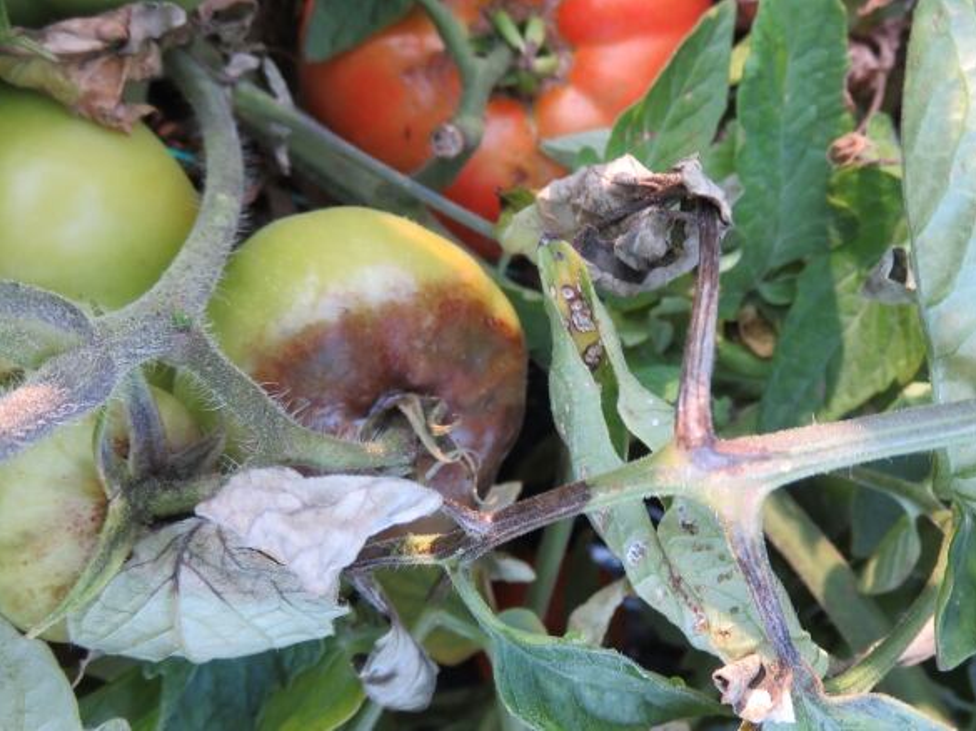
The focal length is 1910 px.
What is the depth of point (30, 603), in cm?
34.5
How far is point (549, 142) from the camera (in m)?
0.439
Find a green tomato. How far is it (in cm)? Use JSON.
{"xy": [376, 327], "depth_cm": 36.8}
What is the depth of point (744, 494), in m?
0.313
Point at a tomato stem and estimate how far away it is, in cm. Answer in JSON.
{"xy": [344, 162], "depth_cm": 43.9}
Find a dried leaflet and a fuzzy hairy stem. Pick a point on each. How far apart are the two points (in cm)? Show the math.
Dried leaflet: at (314, 516), depth ~ 31.4 cm
Fuzzy hairy stem: at (835, 448), depth ~ 31.4 cm
Gap across the image ~ 8.6 cm
Depth gap = 31.4 - 31.4 = 0.0 cm
Total distance = sqrt(gap across the image**2 + depth gap**2) = sqrt(8.6**2 + 0.0**2) = 8.6 cm
